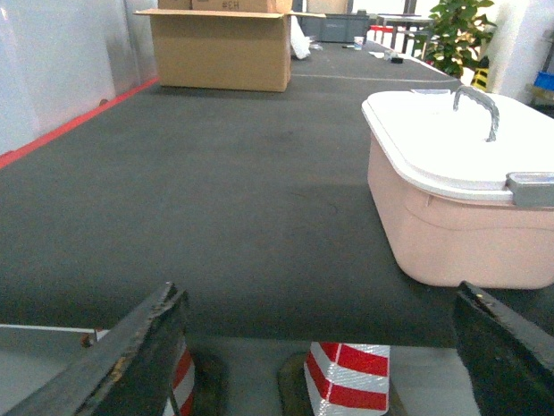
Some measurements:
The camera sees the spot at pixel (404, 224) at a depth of 0.404 meters.
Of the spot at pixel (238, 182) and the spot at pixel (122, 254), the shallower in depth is the spot at pixel (122, 254).
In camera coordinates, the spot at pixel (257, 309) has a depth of 0.423 meters.
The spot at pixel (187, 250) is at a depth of 0.485 meters.
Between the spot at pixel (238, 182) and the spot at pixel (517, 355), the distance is 0.613 meters.
